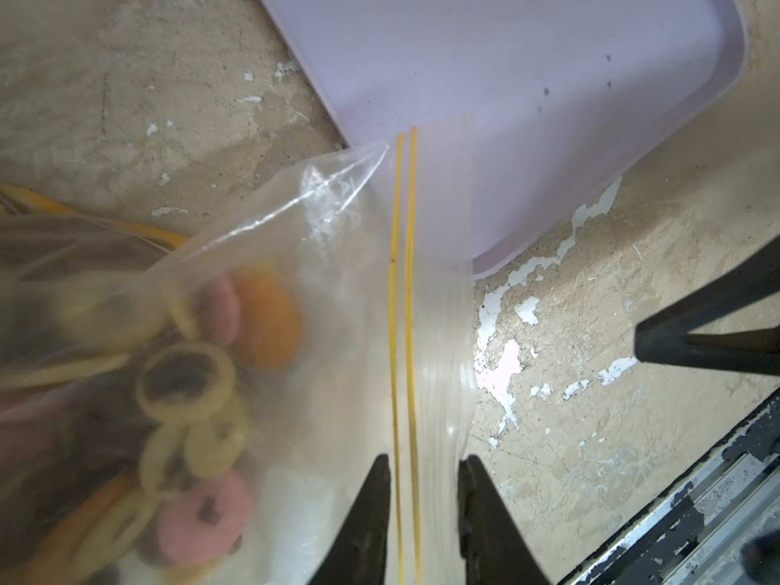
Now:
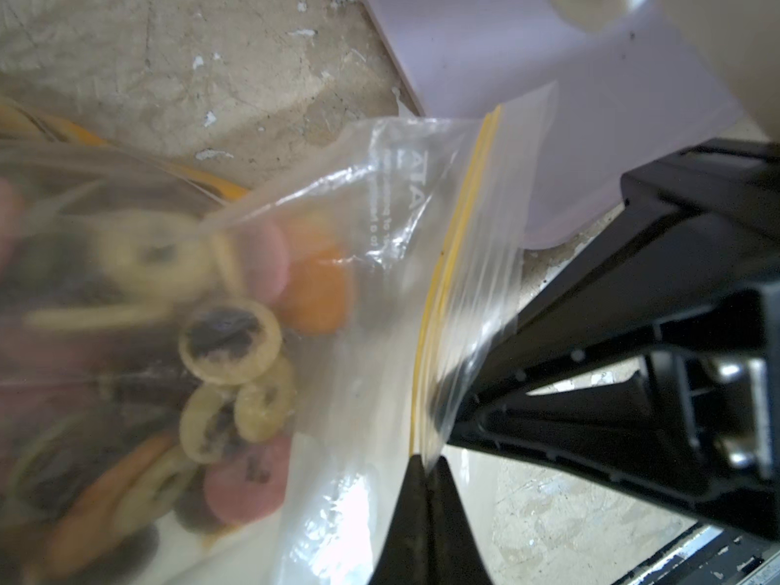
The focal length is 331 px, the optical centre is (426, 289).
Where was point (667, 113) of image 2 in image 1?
[581, 154]
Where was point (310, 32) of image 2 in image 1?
[257, 99]
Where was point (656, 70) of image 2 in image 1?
[569, 119]
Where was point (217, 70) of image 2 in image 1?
[170, 135]
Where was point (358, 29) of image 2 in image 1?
[301, 94]
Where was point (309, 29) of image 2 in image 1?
[256, 96]
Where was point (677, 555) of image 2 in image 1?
[620, 546]
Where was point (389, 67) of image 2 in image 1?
[331, 126]
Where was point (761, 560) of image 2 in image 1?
[696, 543]
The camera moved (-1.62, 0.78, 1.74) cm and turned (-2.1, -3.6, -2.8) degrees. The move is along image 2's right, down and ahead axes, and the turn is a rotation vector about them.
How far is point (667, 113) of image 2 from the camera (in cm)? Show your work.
Same point in image 1: (581, 154)
Lens distortion: small, but non-square pixels can throw off triangulation
Depth by eye ≈ 17.0 cm
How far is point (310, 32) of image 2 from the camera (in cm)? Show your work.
Same point in image 1: (257, 99)
Lens distortion: small, but non-square pixels can throw off triangulation
Depth by eye ≈ 13.5 cm
